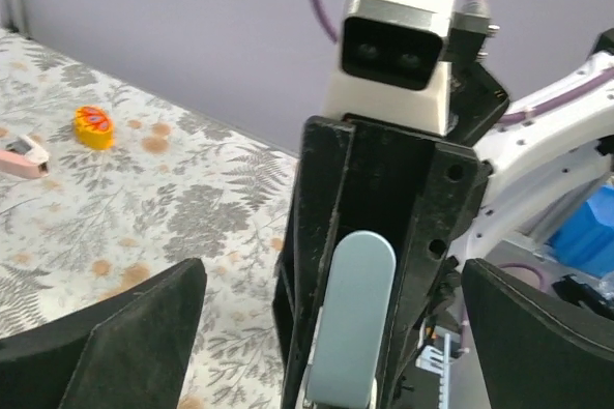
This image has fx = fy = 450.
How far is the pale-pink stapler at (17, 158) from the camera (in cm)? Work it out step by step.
True size ≈ 5.4 cm
Opposite edges: (13, 174), (25, 135)
Apparent size = √((25 - 13)² + (174 - 135)²) = 41 px
Distance = focal length · true size / apparent size = 450 · 5.4 / 41 = 59.3 cm
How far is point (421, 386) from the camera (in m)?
0.540
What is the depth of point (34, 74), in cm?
69.6
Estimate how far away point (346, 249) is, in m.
0.146
